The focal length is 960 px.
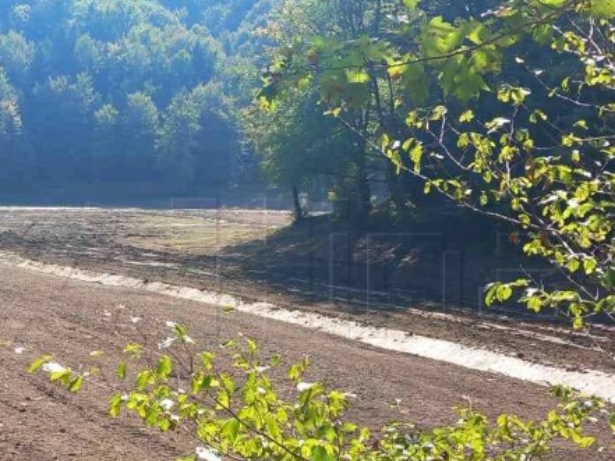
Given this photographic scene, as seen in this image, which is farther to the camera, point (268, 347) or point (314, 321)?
point (314, 321)

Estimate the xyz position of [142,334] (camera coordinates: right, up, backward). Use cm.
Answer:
(-277, -176, -1602)

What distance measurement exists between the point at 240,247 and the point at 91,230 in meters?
8.04

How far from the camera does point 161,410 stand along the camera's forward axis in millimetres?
2629

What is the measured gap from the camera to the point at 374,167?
35131 millimetres

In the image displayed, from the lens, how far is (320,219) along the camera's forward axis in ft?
117

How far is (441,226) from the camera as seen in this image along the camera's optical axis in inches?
1167

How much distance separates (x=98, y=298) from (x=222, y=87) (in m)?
60.3

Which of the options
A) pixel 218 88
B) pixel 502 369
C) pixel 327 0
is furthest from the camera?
pixel 218 88

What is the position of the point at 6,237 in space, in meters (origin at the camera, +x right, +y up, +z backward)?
(-10.55, -0.24, -33.23)

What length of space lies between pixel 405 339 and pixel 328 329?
156cm

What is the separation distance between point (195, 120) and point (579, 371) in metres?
59.9

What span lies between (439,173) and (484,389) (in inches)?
339

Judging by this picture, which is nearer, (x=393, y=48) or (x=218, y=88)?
(x=393, y=48)

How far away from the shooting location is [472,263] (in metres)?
25.4

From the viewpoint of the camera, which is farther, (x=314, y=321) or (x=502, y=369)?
(x=314, y=321)

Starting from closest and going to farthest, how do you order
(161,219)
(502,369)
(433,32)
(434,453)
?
(433,32) < (434,453) < (502,369) < (161,219)

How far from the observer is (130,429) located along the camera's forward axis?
10452 millimetres

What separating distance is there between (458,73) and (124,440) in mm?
8602

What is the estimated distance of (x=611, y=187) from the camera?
3798 millimetres

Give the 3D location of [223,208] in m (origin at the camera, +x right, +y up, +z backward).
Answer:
(-4.51, 1.20, -51.64)

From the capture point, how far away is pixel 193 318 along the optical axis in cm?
1713

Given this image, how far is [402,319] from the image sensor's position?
60.5ft
